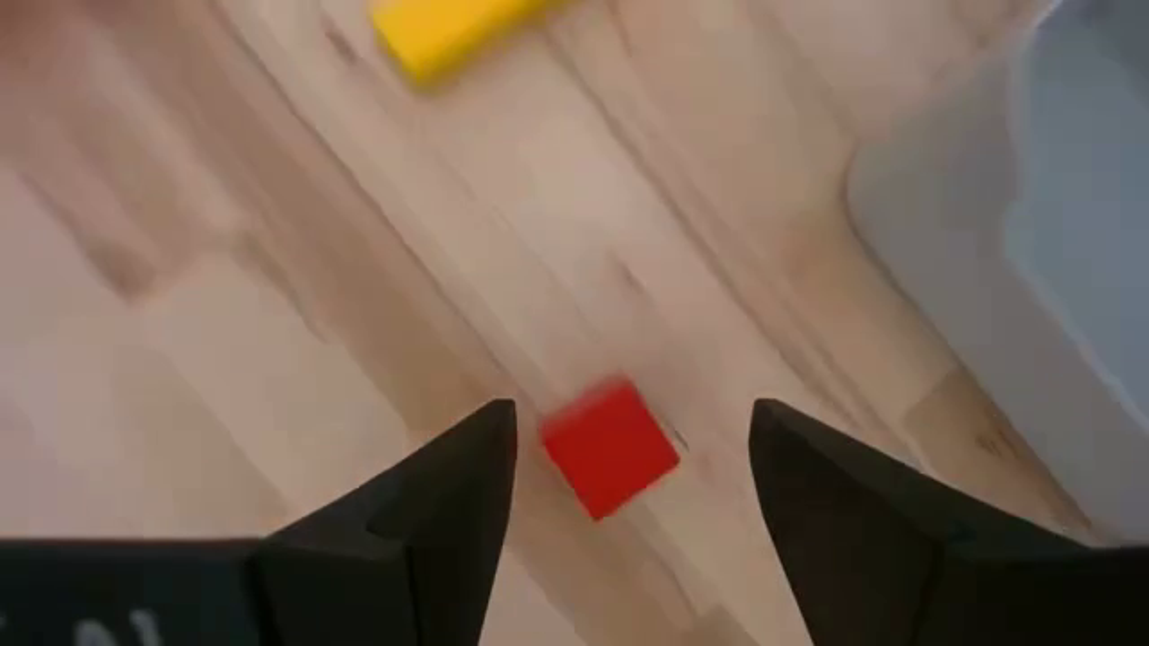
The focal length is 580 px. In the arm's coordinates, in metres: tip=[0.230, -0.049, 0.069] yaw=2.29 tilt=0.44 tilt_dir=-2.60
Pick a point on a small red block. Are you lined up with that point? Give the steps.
Small red block: at (611, 445)
Going straight down, the gripper lands at: (599, 406)
Offset right in the image ~ 0.003 m
Offset up in the image ~ -0.012 m
Image right, in the arm's axes = (cos(yaw), sin(yaw)) = (cos(2.29), sin(2.29)) = (-0.659, 0.752)
Image up, in the arm's axes = (-sin(yaw), cos(yaw)) = (-0.752, -0.659)
Move = offset right * image right + offset up * image up = 0.003 * (-0.659, 0.752) + (-0.012) * (-0.752, -0.659) = (0.007, 0.010) m
Target = tip + move = (0.230, -0.049) + (0.007, 0.010) = (0.237, -0.039) m
Distance to move = sqrt(0.007**2 + 0.010**2) = 0.012 m
Lined up (within 0.02 m)? 0.012 < 0.02, so yes
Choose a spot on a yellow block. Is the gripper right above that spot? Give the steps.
Yellow block: at (458, 31)
Going straight down, the gripper lands at: (599, 406)
Offset right in the image ~ -0.043 m
Offset up in the image ~ 0.111 m
Image right, in the arm's axes = (cos(yaw), sin(yaw)) = (cos(2.29), sin(2.29)) = (-0.659, 0.752)
Image up, in the arm's axes = (-sin(yaw), cos(yaw)) = (-0.752, -0.659)
Move = offset right * image right + offset up * image up = -0.043 * (-0.659, 0.752) + 0.111 * (-0.752, -0.659) = (-0.055, -0.105) m
Target = tip + move = (0.230, -0.049) + (-0.055, -0.105) = (0.175, -0.154) m
Distance to move = sqrt((-0.055)**2 + (-0.105)**2) = 0.119 m
Lined up (within 0.02 m)? 0.119 >= 0.02, so no
